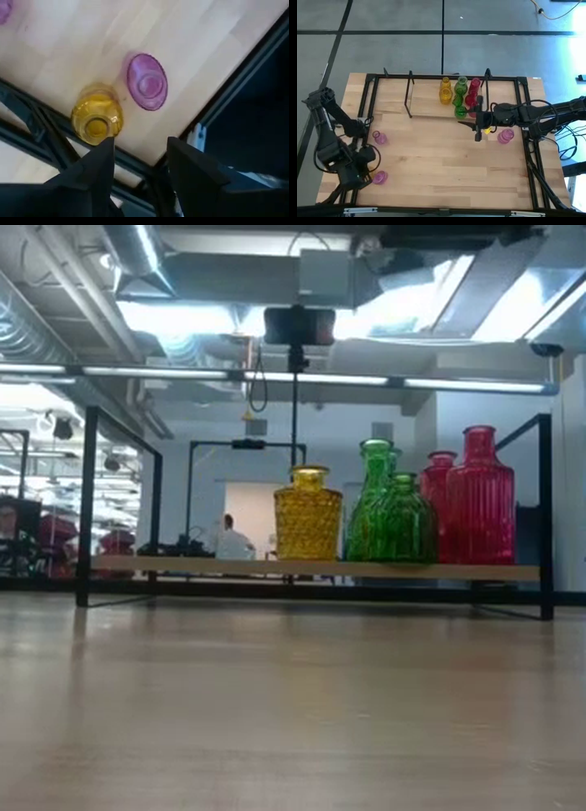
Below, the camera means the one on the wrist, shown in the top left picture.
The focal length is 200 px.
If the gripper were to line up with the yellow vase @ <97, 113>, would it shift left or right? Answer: left
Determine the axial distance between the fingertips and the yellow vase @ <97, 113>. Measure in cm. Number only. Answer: 9.8
